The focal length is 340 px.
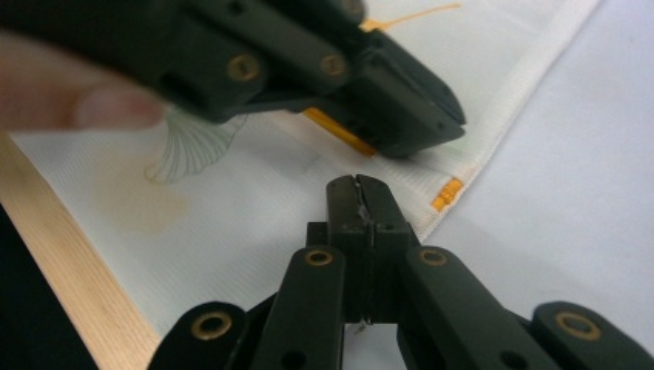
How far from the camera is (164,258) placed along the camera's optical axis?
12.3cm

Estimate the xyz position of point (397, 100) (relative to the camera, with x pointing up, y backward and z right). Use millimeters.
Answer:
(19, -77, 16)

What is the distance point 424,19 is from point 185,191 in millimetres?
119

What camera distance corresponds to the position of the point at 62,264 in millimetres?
151

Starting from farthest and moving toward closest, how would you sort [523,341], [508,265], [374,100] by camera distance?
[508,265] > [374,100] > [523,341]

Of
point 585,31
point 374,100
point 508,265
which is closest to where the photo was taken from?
point 374,100

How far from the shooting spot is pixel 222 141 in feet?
0.440

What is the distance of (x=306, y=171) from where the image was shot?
0.122 meters

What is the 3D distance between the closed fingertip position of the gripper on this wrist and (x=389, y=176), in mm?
16

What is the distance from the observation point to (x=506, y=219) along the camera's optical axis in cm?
10.4

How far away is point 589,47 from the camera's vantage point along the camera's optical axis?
0.394ft

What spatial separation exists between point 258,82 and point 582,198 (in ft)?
0.336

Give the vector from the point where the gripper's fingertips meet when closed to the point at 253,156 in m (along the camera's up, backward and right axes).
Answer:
(0.017, -0.016, -0.037)

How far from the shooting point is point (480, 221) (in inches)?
4.14

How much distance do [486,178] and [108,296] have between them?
15.5 cm

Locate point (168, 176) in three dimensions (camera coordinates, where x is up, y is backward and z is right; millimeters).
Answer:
(3, -133, -63)

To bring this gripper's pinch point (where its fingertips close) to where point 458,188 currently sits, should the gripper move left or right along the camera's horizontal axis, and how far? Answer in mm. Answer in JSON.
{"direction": "right", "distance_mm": 34}

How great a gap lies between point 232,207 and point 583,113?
0.126 metres

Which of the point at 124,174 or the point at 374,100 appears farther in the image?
the point at 124,174

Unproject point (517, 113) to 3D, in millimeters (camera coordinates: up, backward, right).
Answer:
(25, -115, 66)

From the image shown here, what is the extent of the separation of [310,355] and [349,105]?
5.6 cm

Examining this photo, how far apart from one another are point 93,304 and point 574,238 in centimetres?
18.1

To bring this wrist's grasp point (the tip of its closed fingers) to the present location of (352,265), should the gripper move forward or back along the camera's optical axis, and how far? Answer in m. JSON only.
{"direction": "back", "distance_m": 0.030}

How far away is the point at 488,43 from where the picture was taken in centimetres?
12.7

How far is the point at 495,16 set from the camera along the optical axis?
0.431 ft

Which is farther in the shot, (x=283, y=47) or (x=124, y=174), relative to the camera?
(x=124, y=174)

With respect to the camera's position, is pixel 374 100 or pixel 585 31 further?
pixel 585 31
